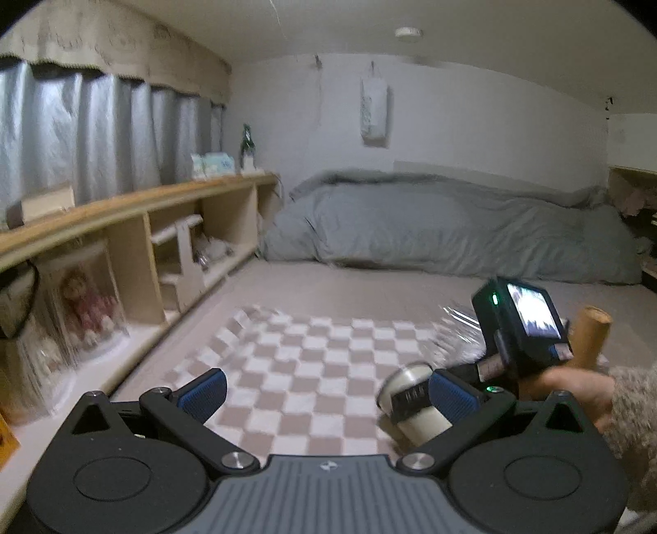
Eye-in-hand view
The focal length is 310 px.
**Question:** I'd like to know the distance between point (86,415) and point (237,146).
[a] 42 inches
[b] 63 inches
**Answer:** b

**Question:** Judging by depth only, is point (151,229) nearer to the viewer than point (495,213)?
[a] No
[b] Yes
**Answer:** b

**Question:** What's the z-distance of point (86,415) from the camera?
[a] 4 inches
[b] 3 inches
**Answer:** b

**Question:** How much distance lies between point (253,154) and point (96,177), point to point?
[a] 16 inches
[b] 33 inches
[c] 7 inches
[d] 4 inches
**Answer:** b

**Question:** Of point (237,146) and point (96,177), which one is farther from the camera?
[a] point (96,177)
[b] point (237,146)
**Answer:** b

